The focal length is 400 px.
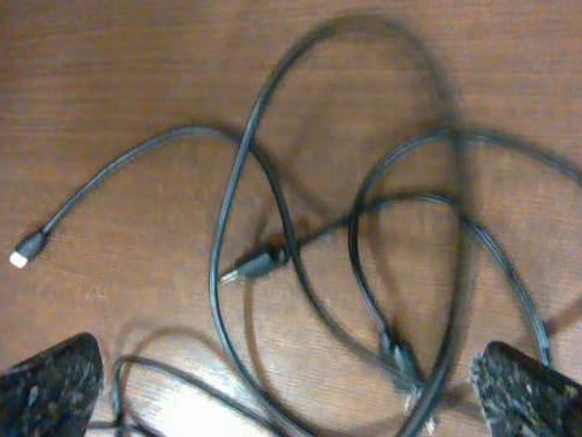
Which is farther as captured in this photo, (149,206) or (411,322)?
(149,206)

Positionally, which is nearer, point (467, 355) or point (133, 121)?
point (467, 355)

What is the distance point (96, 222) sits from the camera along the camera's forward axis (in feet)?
0.67

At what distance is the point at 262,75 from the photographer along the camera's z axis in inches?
6.56

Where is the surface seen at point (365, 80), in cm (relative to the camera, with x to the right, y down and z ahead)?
(2.9, -5.3, 15.0)

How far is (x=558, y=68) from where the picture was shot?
12.6 centimetres

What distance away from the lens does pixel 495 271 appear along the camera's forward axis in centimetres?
13.3

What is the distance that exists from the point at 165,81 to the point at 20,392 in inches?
5.96

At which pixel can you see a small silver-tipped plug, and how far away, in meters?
(26, 256), 0.219 meters

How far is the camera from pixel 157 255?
189 millimetres

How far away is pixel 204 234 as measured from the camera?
17.8cm

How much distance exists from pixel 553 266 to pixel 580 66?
0.214ft

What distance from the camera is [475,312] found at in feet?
0.45

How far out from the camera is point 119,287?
19.8cm

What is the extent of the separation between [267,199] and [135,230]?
7.3 centimetres

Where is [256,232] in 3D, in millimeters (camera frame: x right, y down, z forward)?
(-15, 6, 168)

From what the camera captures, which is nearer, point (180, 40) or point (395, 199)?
point (395, 199)

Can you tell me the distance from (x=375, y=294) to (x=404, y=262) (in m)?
0.02
